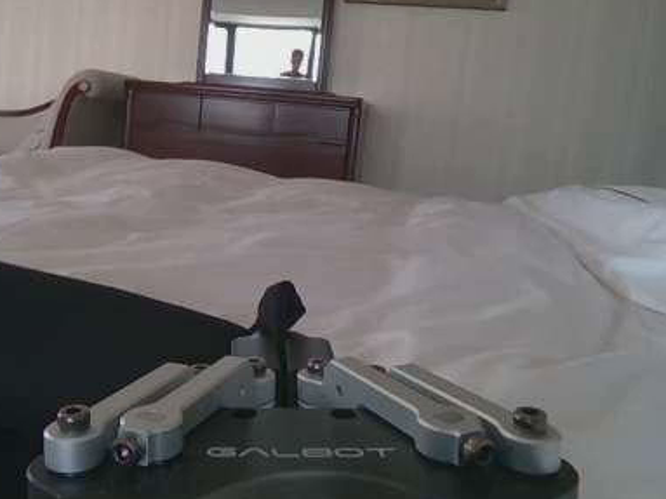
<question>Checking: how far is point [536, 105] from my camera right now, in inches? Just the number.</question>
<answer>135.6</answer>
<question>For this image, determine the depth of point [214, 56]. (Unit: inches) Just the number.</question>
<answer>138.9</answer>
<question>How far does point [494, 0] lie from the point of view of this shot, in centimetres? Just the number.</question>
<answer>337.2</answer>
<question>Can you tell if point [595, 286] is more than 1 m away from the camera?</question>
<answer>No.</answer>
